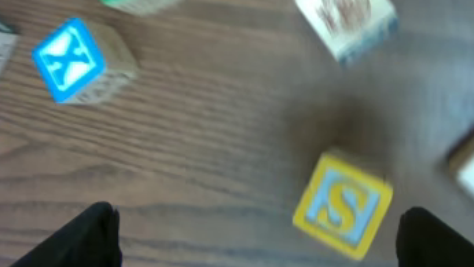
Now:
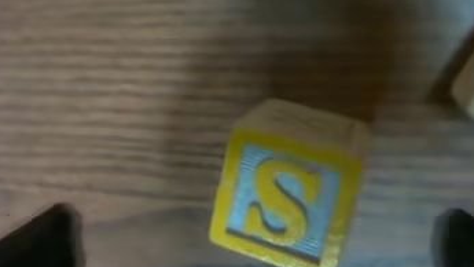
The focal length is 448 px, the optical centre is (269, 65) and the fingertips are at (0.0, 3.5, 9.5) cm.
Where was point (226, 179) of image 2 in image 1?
[311, 188]
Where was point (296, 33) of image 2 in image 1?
[360, 110]
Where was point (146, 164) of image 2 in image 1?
[238, 173]
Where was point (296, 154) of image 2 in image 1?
[356, 180]
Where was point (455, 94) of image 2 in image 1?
[449, 166]
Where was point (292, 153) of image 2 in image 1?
[354, 179]
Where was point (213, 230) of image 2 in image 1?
[296, 217]
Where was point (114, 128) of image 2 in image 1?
[222, 145]
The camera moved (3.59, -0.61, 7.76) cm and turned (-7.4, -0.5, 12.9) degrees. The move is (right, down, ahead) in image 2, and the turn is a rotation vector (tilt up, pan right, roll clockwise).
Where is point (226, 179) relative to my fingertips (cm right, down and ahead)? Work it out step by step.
In image 1: (311, 188)
Lens distortion: small
Without the rotation = (311, 188) rotated by (7.4, 0.5, -12.9) degrees = (333, 116)
Disparity in x = 333 − 226 = 107 px
Pixels from centre = 333 − 269 = 64 px
Depth = (focal length × move right − pixels from centre × move ahead) / disparity = (448 × 3.59 − 64 × 7.76) / 107 = (1608.32 − 496.64) / 107 = 1111.68 / 107 = 10.4 cm
Right of the camera = (x − centre x) × depth / focal length = (226 − 269) × 10.4 / 448 = -1.0 cm
Down from the camera = (y − centre y) × depth / focal length = (179 − 65) × 10.4 / 448 = 2.6 cm
Offset = (right, down, depth) − fingertips = (-1.0, 2.6, 10.4) − (0.0, 3.5, 9.5) = (-1.0, -0.9, 0.9) cm
Is that point where the fingertips would close? maybe
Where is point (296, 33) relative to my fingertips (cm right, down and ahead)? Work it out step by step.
In image 1: (360, 110)
Lens distortion: small
Without the rotation = (360, 110) rotated by (7.4, 0.5, -12.9) degrees = (365, 31)
Disparity in x = 365 − 296 = 69 px
Pixels from centre = 365 − 269 = 96 px
Depth = (focal length × move right − pixels from centre × move ahead) / disparity = (448 × 3.59 − 96 × 7.76) / 69 = (1608.32 − 744.96) / 69 = 863.36 / 69 = 12.5 cm
Right of the camera = (x − centre x) × depth / focal length = (296 − 269) × 12.5 / 448 = 0.8 cm
Down from the camera = (y − centre y) × depth / focal length = (33 − 65) × 12.5 / 448 = -0.9 cm
Offset = (right, down, depth) − fingertips = (0.8, -0.9, 12.5) − (0.0, 3.5, 9.5) = (0.8, -4.4, 3.0) cm
Is that point where the fingertips would close? no
